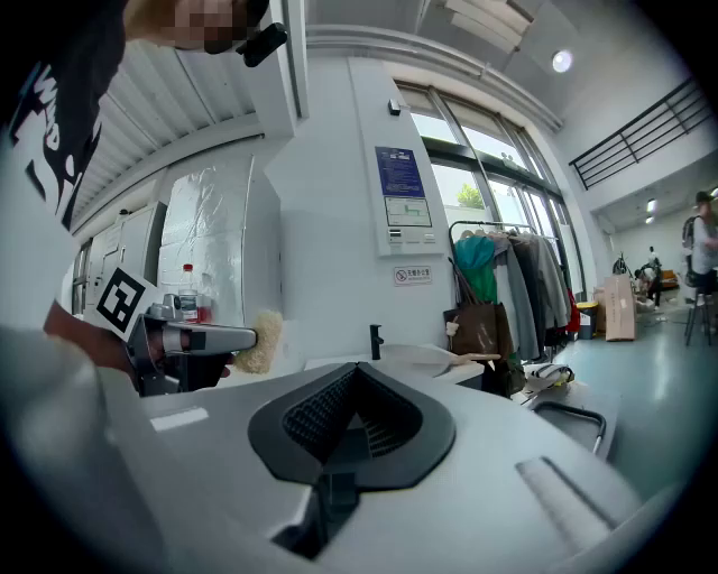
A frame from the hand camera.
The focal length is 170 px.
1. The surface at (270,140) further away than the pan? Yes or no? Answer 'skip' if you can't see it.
Yes.
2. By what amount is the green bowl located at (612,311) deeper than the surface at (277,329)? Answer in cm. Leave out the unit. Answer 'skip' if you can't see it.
skip
